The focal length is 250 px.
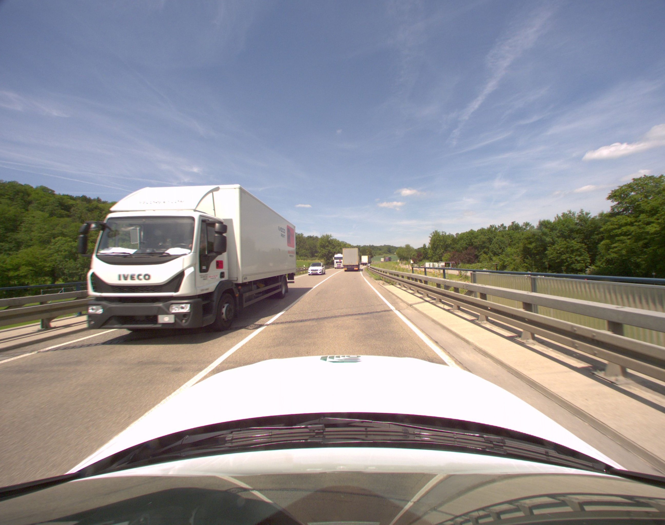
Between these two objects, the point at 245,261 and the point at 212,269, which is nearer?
the point at 212,269

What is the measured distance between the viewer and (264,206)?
8.49 metres

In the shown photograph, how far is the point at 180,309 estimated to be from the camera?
4722 mm

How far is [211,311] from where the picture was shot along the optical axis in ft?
18.5

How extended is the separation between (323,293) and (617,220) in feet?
165

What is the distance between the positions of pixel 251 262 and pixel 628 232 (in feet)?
181

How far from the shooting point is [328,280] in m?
21.4

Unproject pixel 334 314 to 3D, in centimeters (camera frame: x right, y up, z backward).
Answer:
(-7, -159, -742)

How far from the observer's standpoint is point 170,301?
5.68m

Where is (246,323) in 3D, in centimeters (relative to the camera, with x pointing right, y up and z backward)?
(-238, -161, -653)

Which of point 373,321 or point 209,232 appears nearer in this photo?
point 373,321

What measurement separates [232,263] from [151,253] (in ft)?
5.80

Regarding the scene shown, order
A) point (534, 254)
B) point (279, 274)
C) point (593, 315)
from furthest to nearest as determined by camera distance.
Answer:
1. point (534, 254)
2. point (279, 274)
3. point (593, 315)

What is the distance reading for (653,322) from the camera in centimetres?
241

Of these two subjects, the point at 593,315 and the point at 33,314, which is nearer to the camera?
the point at 593,315

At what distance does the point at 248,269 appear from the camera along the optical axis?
24.2 feet

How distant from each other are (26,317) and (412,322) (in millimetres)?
8616

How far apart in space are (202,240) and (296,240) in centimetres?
722

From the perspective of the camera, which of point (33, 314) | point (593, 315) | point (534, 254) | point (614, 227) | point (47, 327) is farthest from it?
point (534, 254)

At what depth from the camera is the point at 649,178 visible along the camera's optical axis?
123 feet

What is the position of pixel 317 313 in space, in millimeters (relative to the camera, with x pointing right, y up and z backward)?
(-618, -1607, -7662)

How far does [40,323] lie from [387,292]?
12053 mm

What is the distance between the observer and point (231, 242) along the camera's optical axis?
267 inches
